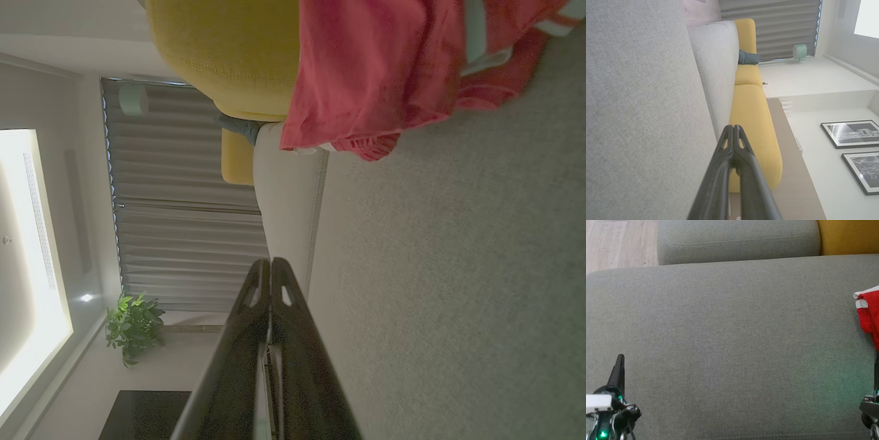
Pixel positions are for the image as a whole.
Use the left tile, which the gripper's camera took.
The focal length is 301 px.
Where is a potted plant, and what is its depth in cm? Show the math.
Pixel: (133, 327)
Edges: (107, 342), (157, 307)
Size in pixels = √((157 - 107)² + (342 - 307)²) = 61 px
True size ≈ 71.1 cm
Depth = focal length · true size / size in pixels = 301 · 71.1 / 61 = 350.8 cm
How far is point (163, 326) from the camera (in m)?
3.89
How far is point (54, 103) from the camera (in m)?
2.98
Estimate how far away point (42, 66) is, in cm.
261.1
